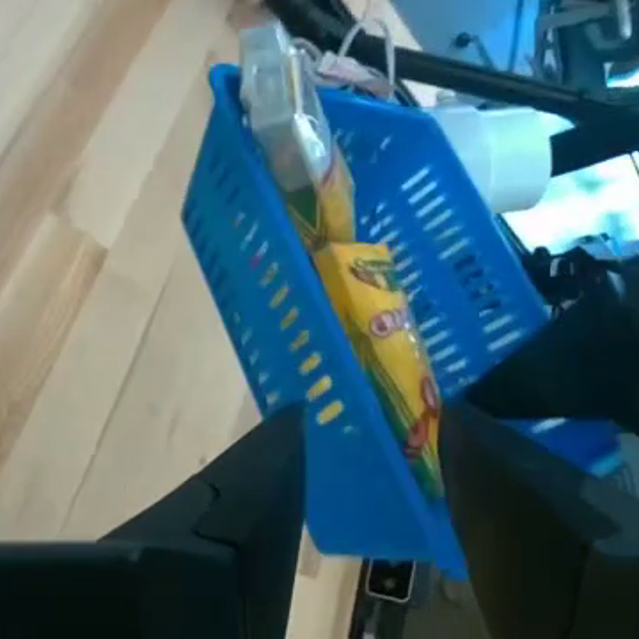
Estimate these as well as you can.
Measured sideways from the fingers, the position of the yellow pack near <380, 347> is 0.007 meters right.
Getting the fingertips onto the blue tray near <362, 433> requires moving 0.001 meters left, 0.021 meters down and 0.032 meters forward.
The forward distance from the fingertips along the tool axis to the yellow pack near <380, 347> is 0.071 meters.
